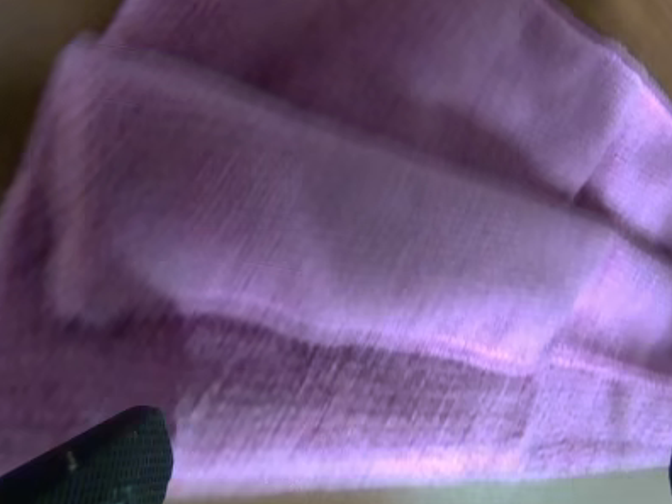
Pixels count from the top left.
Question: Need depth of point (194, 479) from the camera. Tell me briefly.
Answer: 12.1 centimeters, roughly.

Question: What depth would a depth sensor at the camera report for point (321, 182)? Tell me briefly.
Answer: 10.4 centimeters.

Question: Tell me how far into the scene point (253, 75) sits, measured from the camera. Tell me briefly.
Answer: Somewhere near 11.0 centimeters.

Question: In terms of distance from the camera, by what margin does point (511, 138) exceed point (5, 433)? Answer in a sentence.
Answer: I'd say 4.9 centimeters.

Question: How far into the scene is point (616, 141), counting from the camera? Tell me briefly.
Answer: About 17.0 centimeters from the camera.

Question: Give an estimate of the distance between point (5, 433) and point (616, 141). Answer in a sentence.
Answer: It's about 17.6 centimeters.

